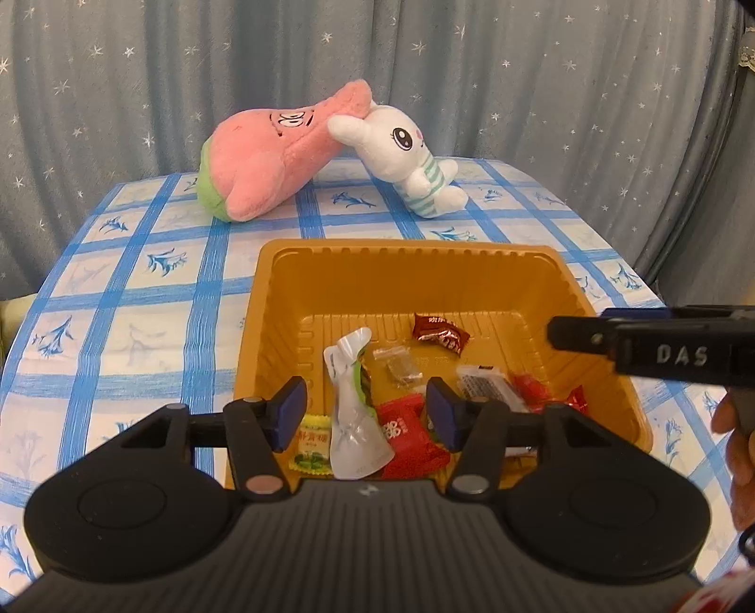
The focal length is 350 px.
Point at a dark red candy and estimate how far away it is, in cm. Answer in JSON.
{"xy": [441, 333], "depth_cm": 29.0}
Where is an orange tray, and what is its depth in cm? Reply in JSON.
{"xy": [406, 257], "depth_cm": 29.2}
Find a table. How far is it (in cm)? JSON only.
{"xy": [142, 302], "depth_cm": 30.9}
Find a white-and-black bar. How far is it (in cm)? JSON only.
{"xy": [486, 385], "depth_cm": 24.3}
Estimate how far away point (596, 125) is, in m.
0.756
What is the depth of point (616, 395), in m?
0.207
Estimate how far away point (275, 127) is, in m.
0.375
